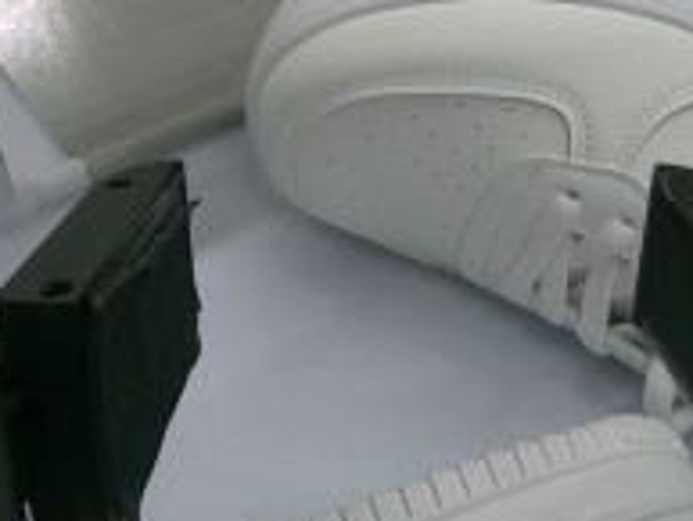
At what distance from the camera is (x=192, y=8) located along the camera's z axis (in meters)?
0.334

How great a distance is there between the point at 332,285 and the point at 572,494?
0.443 ft

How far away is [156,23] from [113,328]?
0.903 ft

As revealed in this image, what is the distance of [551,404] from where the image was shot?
9.67 inches

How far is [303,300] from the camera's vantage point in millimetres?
256

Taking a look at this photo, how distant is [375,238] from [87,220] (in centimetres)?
16.7

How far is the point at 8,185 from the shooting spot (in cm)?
25.0

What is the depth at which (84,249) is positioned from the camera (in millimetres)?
82

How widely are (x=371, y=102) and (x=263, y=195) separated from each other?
0.082 metres

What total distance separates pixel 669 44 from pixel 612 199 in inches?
1.69

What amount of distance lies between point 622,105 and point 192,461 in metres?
0.150

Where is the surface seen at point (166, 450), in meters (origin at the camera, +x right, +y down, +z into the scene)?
(-0.050, 0.053, 0.221)

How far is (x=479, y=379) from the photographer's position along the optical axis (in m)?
0.247

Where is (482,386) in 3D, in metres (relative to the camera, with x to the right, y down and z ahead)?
(0.043, 0.040, 0.246)

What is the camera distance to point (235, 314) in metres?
0.250

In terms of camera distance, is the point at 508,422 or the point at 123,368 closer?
the point at 123,368

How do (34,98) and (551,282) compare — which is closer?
(551,282)

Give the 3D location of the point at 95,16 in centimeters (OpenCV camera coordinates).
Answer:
(-10.4, -10.1, 32.3)

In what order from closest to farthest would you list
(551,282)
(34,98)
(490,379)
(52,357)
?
(52,357), (551,282), (490,379), (34,98)

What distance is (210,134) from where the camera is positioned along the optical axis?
294mm

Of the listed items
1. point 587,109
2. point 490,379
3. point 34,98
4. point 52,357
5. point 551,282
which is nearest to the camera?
point 52,357

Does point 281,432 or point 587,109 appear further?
point 281,432

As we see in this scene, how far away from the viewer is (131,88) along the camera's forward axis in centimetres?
30.0
